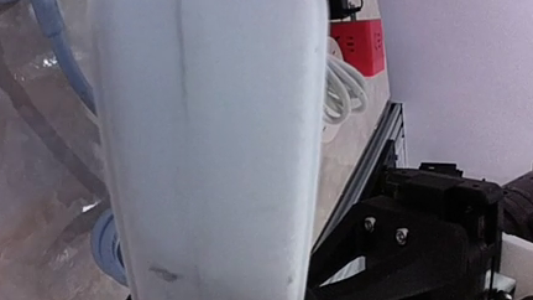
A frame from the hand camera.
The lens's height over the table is 17.9 cm.
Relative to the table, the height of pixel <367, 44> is 5.4 cm.
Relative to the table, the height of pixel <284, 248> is 15.0 cm.
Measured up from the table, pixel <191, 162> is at 14.0 cm.
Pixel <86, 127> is 0.0 cm above the table.
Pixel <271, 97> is 15.1 cm above the table.
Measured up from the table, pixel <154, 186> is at 13.5 cm.
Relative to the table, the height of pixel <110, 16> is 13.5 cm.
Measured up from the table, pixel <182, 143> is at 14.0 cm.
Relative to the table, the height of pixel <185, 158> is 14.0 cm.
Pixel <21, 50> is 0.0 cm above the table.
